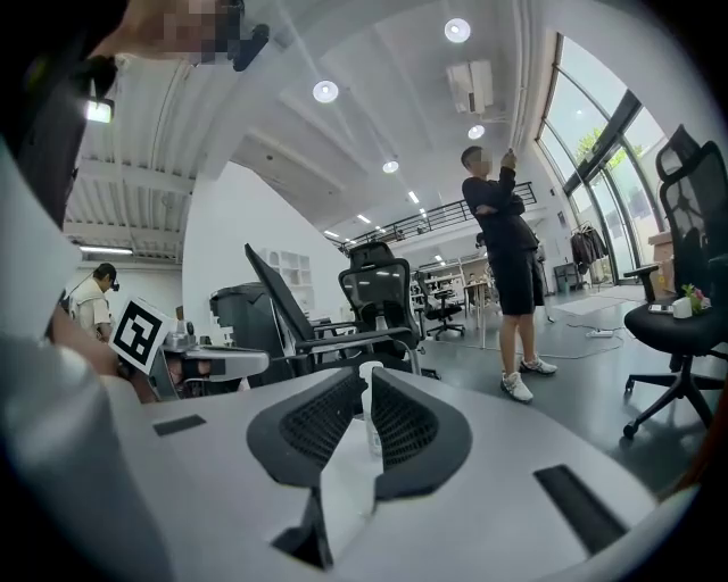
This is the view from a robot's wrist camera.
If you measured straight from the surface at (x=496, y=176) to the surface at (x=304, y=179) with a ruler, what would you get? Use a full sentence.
The direct distance between the surface at (x=496, y=176) and the surface at (x=304, y=179) works out to 7.20 metres.

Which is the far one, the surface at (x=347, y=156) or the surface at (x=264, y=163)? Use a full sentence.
Looking at the surface at (x=347, y=156) and the surface at (x=264, y=163), the one further back is the surface at (x=347, y=156).

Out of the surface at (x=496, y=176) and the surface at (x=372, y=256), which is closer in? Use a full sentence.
Checking the surface at (x=496, y=176) against the surface at (x=372, y=256), the one with less depth is the surface at (x=372, y=256).

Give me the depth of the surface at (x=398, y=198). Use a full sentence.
Relative to the camera, the surface at (x=398, y=198) sits at a depth of 6.11 metres.

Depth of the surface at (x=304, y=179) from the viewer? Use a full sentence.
The surface at (x=304, y=179) lies at roughly 6.06 metres from the camera.

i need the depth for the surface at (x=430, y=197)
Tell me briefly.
The camera depth at the surface at (x=430, y=197) is 5.78 metres.

